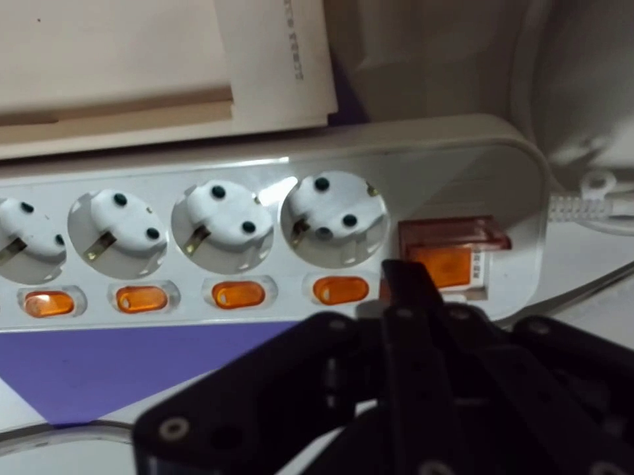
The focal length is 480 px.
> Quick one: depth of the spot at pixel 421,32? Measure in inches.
7.3
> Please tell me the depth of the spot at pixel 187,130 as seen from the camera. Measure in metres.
0.179
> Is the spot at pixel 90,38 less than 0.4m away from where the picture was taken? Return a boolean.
true
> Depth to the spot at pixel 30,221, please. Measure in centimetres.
20.9
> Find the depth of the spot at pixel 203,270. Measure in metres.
0.193
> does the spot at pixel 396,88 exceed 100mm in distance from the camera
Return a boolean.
true
